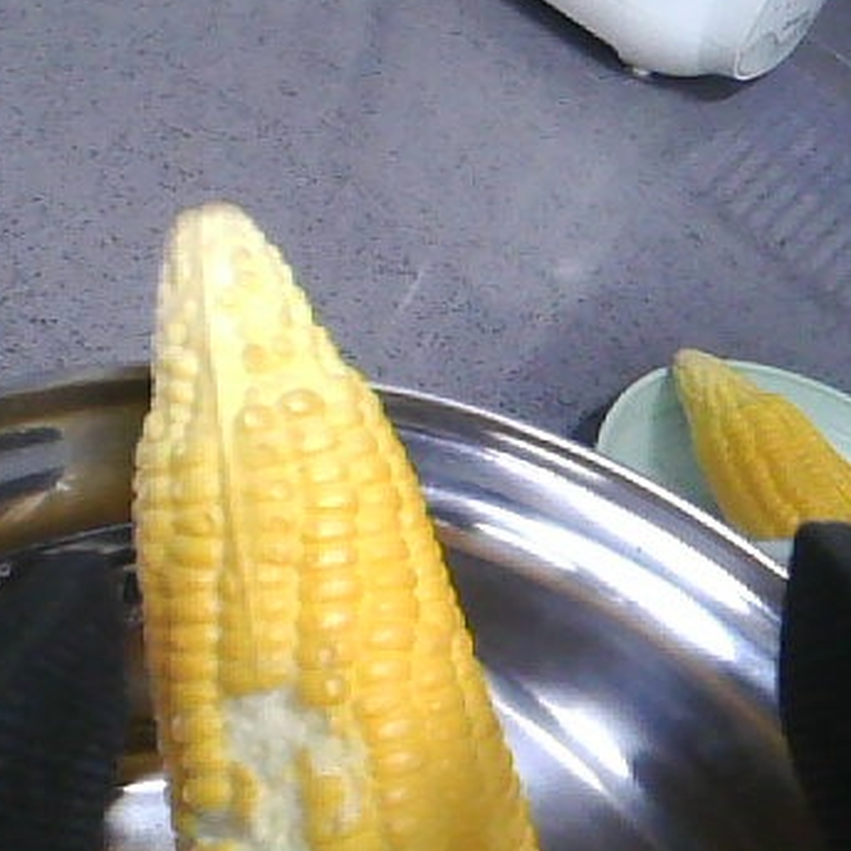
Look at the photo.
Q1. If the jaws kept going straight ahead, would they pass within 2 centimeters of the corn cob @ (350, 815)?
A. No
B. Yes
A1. A

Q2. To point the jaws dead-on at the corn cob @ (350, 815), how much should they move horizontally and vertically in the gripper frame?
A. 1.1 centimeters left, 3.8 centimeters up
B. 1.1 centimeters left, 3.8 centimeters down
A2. B

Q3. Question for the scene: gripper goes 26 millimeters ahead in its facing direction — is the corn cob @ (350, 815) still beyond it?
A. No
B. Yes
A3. A

